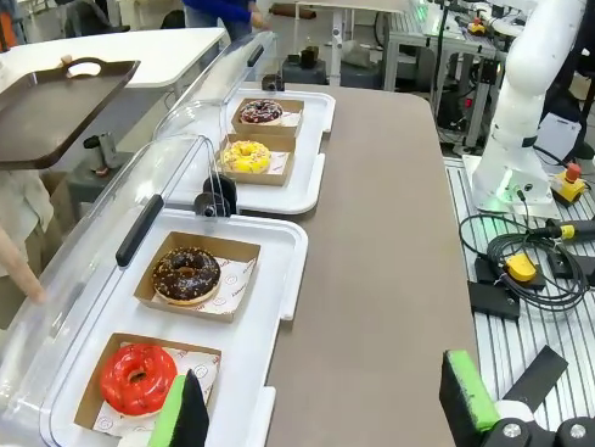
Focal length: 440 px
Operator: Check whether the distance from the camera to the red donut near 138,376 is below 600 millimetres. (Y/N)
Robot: Y.
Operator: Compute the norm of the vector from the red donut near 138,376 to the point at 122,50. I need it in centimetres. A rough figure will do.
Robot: Roughly 134 centimetres.
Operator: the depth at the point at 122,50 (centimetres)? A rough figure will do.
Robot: Roughly 142 centimetres.
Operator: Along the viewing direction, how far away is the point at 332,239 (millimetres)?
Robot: Roughly 677 millimetres.
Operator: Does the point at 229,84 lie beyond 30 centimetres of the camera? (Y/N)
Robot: Y.
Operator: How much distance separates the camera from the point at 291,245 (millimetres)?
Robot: Roughly 642 millimetres.
